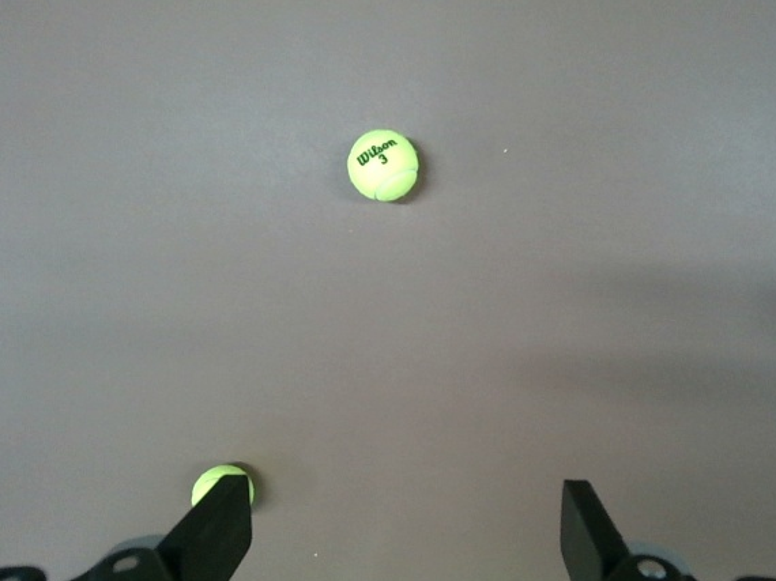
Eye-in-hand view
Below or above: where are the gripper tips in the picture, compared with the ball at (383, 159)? below
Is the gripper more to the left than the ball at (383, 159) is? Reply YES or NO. NO
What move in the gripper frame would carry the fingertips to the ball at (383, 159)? 4.4 centimeters to the left, 17.3 centimeters up and 34.7 centimeters forward
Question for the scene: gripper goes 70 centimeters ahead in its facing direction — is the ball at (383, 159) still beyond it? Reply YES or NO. NO
